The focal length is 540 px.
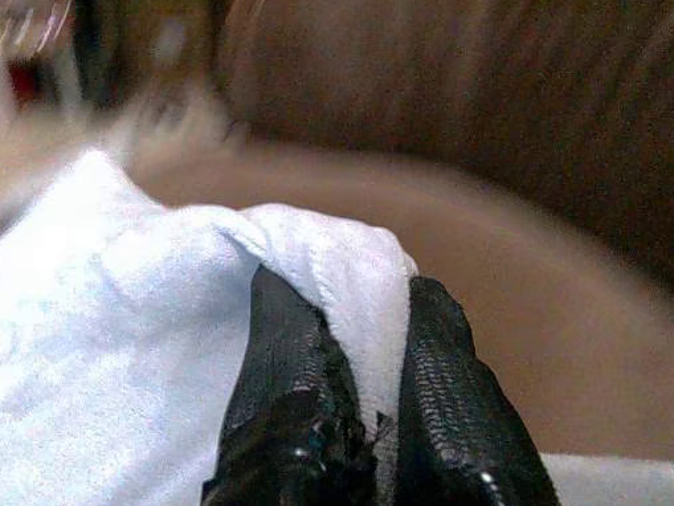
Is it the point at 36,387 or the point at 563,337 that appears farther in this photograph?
the point at 563,337

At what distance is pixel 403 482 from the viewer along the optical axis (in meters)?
0.062

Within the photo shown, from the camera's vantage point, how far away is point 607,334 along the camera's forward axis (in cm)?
46.3

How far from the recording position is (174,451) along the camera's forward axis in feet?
0.320

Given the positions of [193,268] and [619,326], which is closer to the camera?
[193,268]

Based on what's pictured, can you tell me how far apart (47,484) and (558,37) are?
602mm

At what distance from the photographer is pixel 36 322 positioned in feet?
0.365

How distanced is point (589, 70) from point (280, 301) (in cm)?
56.0

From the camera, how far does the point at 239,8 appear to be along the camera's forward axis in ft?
2.108

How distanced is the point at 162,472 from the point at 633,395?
1.314 feet

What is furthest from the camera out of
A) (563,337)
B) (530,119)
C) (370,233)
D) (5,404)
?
(530,119)

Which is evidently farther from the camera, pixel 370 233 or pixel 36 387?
pixel 36 387

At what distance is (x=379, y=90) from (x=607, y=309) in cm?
35.3

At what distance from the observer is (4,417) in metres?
0.106

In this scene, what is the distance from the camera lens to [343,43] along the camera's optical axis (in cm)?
64.1

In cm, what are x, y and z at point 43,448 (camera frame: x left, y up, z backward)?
(5.7, -3.8, -10.1)

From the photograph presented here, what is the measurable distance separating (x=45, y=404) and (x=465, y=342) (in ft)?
0.281

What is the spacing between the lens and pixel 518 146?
59.2cm

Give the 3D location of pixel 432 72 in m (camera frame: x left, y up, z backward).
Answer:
(-0.113, 0.215, -0.640)

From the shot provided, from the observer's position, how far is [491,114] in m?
0.610

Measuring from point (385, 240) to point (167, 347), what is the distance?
0.167ft

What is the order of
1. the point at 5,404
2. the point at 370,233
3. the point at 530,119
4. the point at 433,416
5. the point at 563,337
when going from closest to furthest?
the point at 433,416 < the point at 370,233 < the point at 5,404 < the point at 563,337 < the point at 530,119

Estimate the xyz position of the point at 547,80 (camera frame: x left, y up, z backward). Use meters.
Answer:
(-0.218, 0.179, -0.564)
